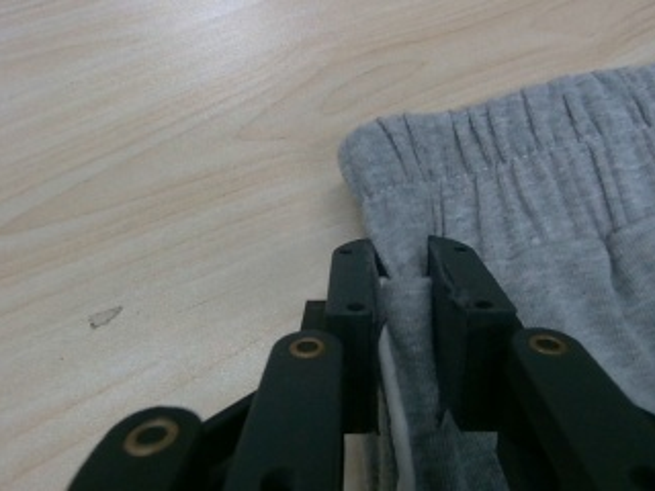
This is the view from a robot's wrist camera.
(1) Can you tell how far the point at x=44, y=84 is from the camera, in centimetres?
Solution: 15.0 cm.
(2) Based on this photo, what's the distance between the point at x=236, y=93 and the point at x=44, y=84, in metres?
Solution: 0.063 m.
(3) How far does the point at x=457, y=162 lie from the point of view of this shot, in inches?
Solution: 4.4 in.
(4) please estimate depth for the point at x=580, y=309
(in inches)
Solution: 3.6 in.
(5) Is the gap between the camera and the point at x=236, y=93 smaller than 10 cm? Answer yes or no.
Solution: No.
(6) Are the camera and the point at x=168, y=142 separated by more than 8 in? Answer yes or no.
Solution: No.
